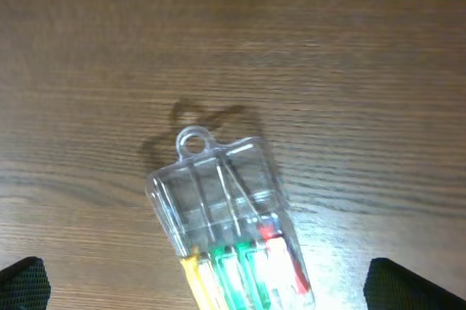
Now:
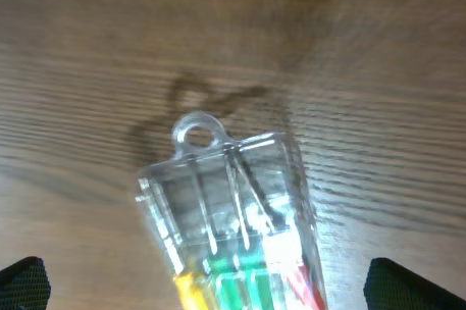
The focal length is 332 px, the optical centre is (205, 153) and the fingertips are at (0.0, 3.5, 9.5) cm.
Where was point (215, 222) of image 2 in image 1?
[212, 215]
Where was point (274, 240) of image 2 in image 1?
[260, 226]
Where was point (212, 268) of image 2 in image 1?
[212, 251]
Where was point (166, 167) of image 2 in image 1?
[171, 171]
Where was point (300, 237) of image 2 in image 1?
[281, 223]
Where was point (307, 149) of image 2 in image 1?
[279, 151]
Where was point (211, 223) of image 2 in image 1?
[209, 215]
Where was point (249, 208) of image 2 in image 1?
[238, 202]
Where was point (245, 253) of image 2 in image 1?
[237, 238]
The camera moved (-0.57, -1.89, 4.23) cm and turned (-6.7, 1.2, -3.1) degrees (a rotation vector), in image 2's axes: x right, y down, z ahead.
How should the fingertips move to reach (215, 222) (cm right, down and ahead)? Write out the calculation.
Same point in image 1: (212, 215)
Lens distortion: small
Without the rotation = (212, 215) rotated by (6.7, -1.2, 3.1) degrees = (203, 176)
Shift in y = 176 - 222 = -46 px
Pixels from centre = 176 - 153 = 23 px
Depth = (focal length * move down - pixels from centre * move ahead) / shift = (332 * (-1.89) - 23 * 4.23) / (-46) = (-627.48 - 97.29) / (-46) = -724.77 / (-46) = 15.8 cm
Right of the camera = (x - centre x) * depth / focal length = (215 - 205) * 15.8 / 332 = 0.5 cm
Down from the camera = (y - centre y) * depth / focal length = (222 - 153) * 15.8 / 332 = 3.3 cm
From the fingertips = (right, down, depth) - fingertips = (0.5, 3.3, 15.8) - (0.0, 3.5, 9.5) = (0.5, -0.2, 6.3) cm
Between the fingers? no
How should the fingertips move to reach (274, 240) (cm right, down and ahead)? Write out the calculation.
Same point in image 1: (260, 226)
Lens distortion: small
Without the rotation = (260, 226) rotated by (6.7, -1.2, 3.1) degrees = (249, 189)
Shift in y = 189 - 240 = -51 px
Pixels from centre = 189 - 153 = 36 px
Depth = (focal length * move down - pixels from centre * move ahead) / shift = (332 * (-1.89) - 36 * 4.23) / (-51) = (-627.48 - 152.28) / (-51) = -779.76 / (-51) = 15.3 cm
Right of the camera = (x - centre x) * depth / focal length = (274 - 205) * 15.3 / 332 = 3.2 cm
Down from the camera = (y - centre y) * depth / focal length = (240 - 153) * 15.3 / 332 = 4.0 cm
From the fingertips = (right, down, depth) - fingertips = (3.2, 4.0, 15.3) - (0.0, 3.5, 9.5) = (3.2, 0.5, 5.8) cm
Between the fingers? no
